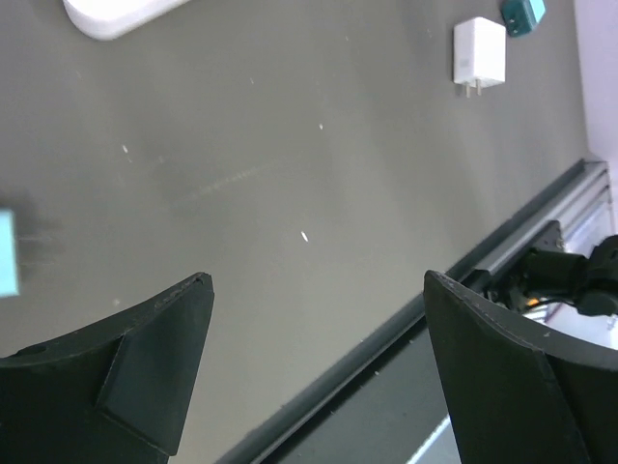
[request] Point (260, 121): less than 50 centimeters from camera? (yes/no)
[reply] Yes.
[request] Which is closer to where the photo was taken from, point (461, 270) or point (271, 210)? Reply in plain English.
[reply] Closer: point (271, 210)
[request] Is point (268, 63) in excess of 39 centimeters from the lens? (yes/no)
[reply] No.
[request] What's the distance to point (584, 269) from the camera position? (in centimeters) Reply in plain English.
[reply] It's roughly 43.3 centimeters from the lens.
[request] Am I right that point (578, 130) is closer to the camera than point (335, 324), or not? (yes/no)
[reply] No.
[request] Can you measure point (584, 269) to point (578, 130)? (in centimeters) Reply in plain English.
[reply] 28.6 centimeters or so.
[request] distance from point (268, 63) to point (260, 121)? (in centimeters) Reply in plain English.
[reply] Estimated: 4.3 centimeters.
